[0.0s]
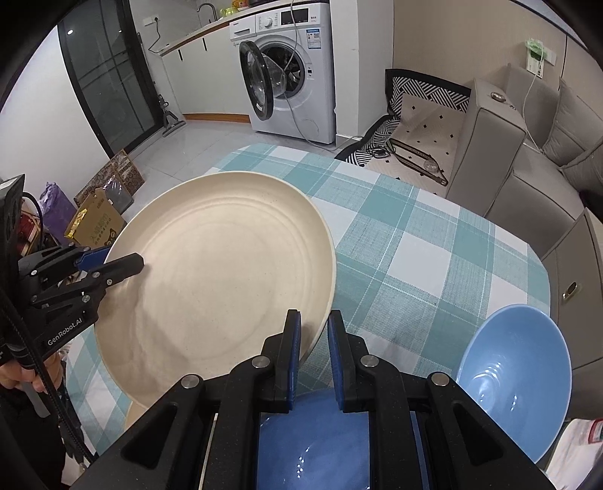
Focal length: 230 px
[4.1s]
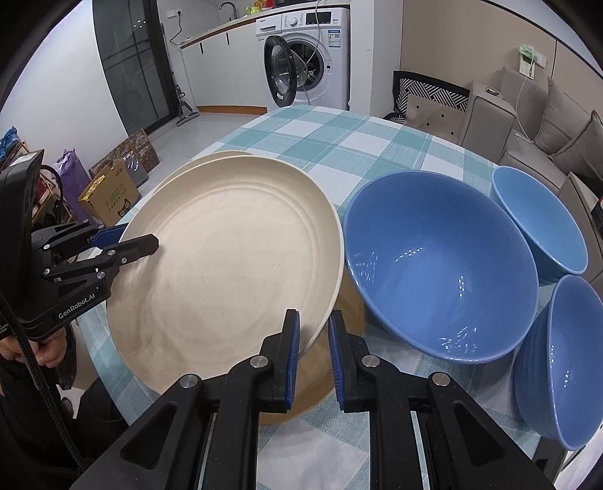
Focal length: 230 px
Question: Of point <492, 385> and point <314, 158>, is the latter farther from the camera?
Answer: Yes

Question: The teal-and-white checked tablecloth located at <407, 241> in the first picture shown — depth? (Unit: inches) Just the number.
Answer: 11.8

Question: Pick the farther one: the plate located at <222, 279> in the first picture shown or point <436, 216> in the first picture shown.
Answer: point <436, 216> in the first picture shown

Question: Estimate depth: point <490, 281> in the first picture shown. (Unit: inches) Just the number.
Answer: 10.0

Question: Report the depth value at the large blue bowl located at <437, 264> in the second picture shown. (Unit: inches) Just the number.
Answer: 8.1

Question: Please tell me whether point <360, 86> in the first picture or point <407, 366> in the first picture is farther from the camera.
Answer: point <360, 86> in the first picture

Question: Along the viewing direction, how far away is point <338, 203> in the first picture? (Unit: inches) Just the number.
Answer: 13.6

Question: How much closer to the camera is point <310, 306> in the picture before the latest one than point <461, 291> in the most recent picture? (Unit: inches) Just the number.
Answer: 1.9

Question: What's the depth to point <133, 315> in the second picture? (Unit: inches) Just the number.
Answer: 5.7

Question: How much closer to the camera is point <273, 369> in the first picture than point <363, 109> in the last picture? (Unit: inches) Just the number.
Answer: 39.9

